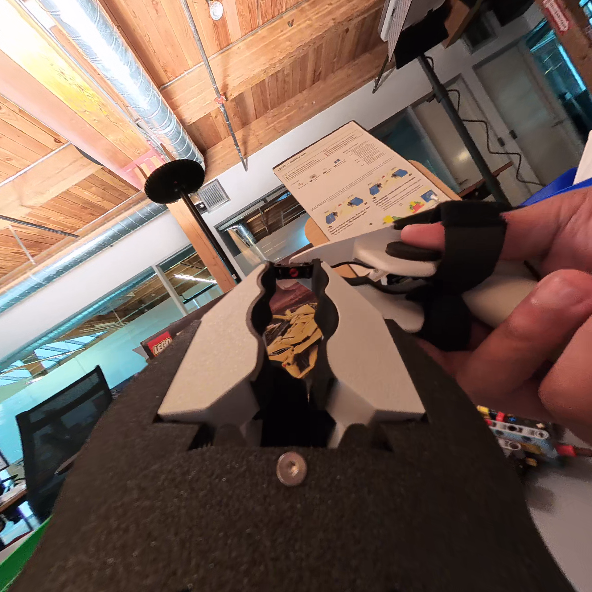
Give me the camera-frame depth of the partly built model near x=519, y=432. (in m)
0.176

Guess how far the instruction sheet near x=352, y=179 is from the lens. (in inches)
25.8

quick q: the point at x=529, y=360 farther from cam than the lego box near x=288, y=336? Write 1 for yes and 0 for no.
0

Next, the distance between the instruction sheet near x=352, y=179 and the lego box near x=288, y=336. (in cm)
45.1

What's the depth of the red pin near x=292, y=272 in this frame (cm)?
14.3

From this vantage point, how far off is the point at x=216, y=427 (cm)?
6.3

